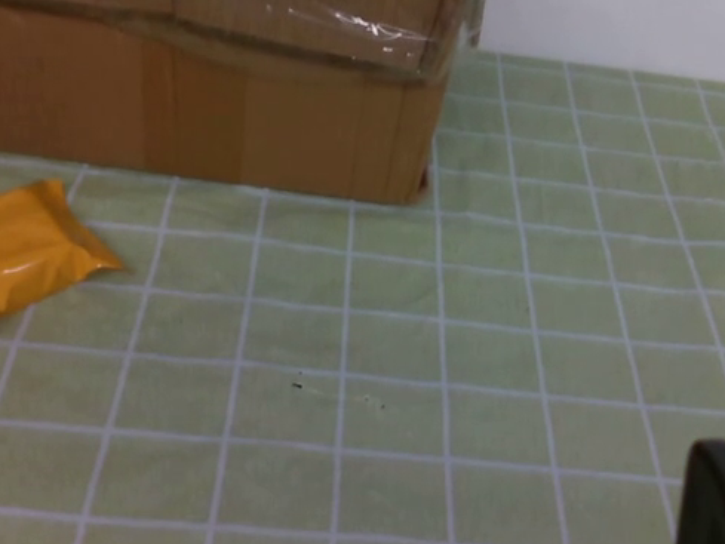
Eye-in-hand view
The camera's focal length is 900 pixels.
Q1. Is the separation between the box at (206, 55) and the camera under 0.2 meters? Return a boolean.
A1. False

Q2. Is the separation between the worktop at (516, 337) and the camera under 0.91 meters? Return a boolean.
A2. True

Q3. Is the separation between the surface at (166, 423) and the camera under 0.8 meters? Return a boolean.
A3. True

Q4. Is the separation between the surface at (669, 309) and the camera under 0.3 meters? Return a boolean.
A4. False

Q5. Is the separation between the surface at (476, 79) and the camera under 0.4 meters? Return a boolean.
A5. False

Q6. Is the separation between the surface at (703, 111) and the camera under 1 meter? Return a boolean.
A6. True

